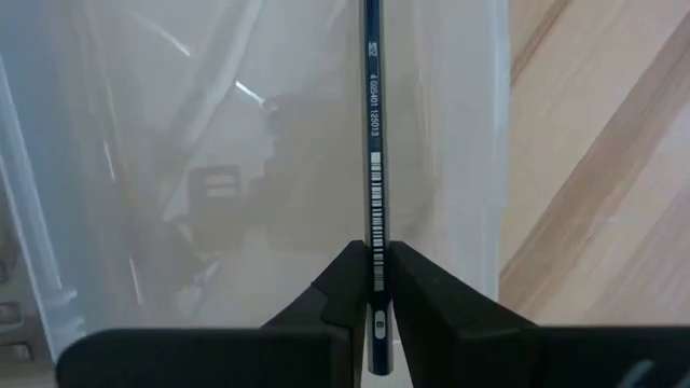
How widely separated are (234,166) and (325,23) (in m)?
0.059

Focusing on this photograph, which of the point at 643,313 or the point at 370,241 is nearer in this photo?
the point at 370,241

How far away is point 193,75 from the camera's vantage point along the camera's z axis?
11.9cm

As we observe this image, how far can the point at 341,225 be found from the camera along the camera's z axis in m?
0.134

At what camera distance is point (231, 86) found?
0.121 m

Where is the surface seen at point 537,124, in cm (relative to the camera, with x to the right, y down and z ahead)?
(7.4, -2.8, 13.5)

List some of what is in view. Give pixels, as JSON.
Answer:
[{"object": "clear plastic case", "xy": [216, 162]}]

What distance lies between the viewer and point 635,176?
5.62 inches

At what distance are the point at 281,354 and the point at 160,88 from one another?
0.114 m

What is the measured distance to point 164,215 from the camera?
12.8cm

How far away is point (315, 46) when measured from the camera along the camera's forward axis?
121mm

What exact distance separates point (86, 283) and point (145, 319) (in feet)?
0.083

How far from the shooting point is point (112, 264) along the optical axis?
0.427ft

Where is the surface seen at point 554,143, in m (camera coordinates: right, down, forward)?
(0.082, -0.021, 0.137)

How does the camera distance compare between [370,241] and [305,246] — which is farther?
[305,246]

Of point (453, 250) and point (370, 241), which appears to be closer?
point (370, 241)

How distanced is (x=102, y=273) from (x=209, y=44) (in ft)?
0.307

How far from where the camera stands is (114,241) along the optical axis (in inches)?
5.04
